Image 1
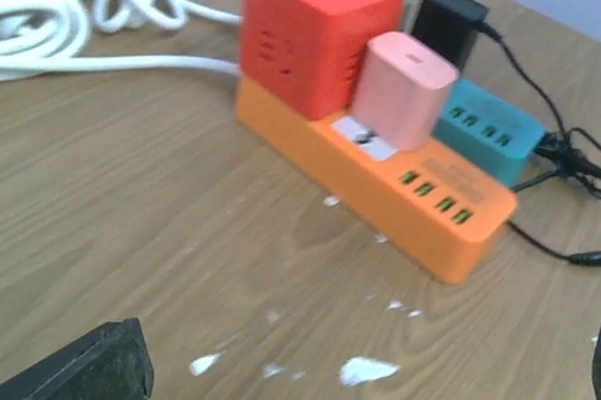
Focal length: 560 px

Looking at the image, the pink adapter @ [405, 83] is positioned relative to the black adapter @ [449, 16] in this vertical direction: down.
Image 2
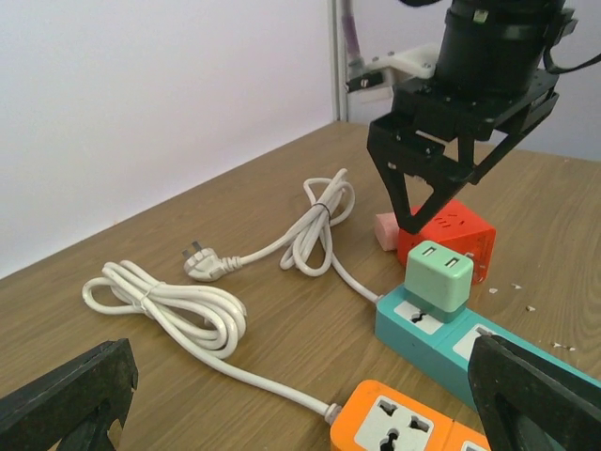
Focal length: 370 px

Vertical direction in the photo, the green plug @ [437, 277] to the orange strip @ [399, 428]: down.
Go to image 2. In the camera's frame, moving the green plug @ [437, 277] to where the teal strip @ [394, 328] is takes 2.3 centimeters left, 4.0 centimeters down and 2.3 centimeters forward.
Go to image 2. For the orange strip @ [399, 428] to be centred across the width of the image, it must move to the left.
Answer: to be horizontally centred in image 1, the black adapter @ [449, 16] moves left.
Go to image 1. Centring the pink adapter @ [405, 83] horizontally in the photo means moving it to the left.
